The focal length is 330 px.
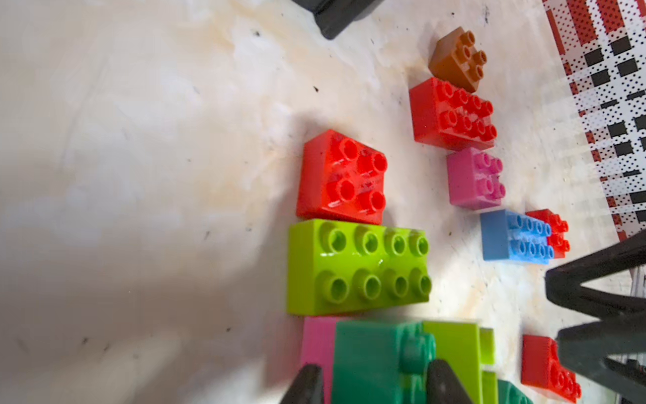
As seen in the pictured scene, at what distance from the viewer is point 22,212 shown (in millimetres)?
98

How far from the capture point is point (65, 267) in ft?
0.33

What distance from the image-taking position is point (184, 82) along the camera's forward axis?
0.12 metres

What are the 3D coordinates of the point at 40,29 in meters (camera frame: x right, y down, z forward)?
(-0.078, -0.046, 0.106)

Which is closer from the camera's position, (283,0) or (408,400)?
(408,400)

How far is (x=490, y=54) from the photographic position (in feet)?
0.92

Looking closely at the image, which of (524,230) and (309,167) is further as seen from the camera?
(524,230)

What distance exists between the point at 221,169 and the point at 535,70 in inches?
14.70

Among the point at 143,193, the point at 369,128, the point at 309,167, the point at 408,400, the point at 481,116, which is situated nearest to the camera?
the point at 408,400

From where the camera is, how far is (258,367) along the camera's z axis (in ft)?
0.41

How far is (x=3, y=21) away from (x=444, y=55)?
0.20 m

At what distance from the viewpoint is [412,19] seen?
21.6cm

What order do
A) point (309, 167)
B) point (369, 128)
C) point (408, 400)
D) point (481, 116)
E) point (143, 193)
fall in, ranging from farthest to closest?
point (481, 116) > point (369, 128) > point (309, 167) > point (143, 193) > point (408, 400)

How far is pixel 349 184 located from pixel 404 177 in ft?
0.21

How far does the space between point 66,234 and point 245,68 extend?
79mm

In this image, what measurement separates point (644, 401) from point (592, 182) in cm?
38.8

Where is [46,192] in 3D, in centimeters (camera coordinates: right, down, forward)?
(-7.2, -0.3, 10.1)

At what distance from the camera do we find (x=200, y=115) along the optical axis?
0.13 metres

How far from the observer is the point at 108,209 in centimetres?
10.8

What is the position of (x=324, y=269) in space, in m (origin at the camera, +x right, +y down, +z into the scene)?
(0.001, 0.023, 0.123)

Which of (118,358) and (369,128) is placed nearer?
(118,358)

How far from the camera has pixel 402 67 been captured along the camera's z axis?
201 millimetres

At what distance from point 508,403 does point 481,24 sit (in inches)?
10.88
